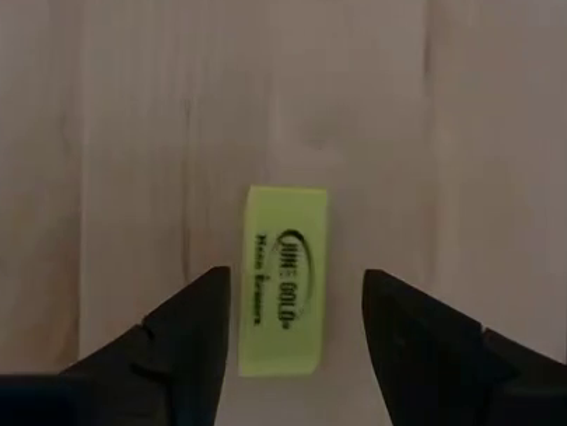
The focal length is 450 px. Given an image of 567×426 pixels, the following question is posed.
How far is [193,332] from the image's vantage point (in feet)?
0.23

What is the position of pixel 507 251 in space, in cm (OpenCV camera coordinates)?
(7.2, 1.2, 14.9)

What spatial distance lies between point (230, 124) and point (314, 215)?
0.03 metres

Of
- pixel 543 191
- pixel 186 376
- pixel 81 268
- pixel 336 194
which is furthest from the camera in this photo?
pixel 543 191

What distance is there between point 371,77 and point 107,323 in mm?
99

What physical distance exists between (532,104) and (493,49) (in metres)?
0.02

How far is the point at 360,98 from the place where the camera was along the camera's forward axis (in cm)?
13.2

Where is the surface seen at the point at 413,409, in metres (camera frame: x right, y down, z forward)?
(0.023, 0.035, 0.080)

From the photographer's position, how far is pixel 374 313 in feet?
0.31

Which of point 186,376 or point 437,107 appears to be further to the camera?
point 437,107

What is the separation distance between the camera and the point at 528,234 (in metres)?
0.15

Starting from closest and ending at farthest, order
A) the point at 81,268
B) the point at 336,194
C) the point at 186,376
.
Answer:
the point at 186,376
the point at 81,268
the point at 336,194

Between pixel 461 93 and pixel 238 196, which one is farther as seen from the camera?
pixel 461 93

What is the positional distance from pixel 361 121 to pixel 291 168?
0.03 m

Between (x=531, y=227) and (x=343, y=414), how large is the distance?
0.280 feet

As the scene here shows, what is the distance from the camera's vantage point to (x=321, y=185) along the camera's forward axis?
129 millimetres

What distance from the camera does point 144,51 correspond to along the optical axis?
0.11 m

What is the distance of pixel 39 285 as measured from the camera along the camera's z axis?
0.351 ft

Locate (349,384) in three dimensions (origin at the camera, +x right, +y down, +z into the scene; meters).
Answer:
(0.019, 0.050, 0.132)

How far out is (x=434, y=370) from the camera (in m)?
0.07

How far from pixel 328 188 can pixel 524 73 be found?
7.8 centimetres

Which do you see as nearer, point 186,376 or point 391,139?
point 186,376

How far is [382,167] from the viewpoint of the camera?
13.5 cm
